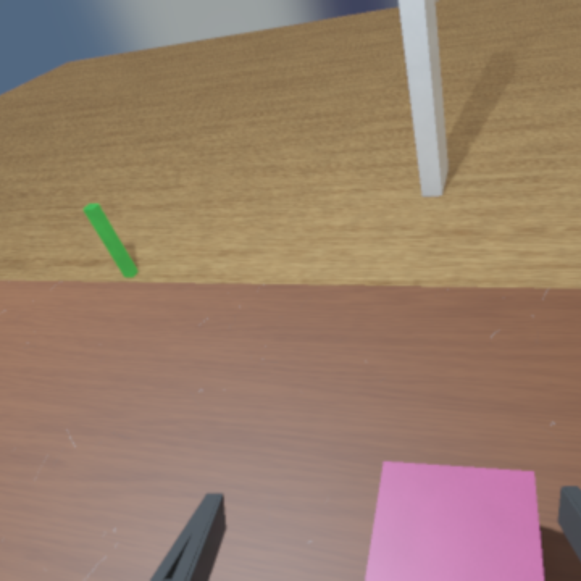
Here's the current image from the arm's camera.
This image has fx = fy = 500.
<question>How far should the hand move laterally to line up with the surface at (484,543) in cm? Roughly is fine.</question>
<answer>3 centimetres right</answer>
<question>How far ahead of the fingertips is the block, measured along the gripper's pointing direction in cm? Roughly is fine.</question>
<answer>3 centimetres</answer>
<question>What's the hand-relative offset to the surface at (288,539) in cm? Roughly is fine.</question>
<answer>4 centimetres left, then 7 centimetres down, then 7 centimetres forward</answer>
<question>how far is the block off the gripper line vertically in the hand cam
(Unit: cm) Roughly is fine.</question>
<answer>3 centimetres down</answer>
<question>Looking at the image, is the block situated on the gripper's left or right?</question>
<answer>Right</answer>
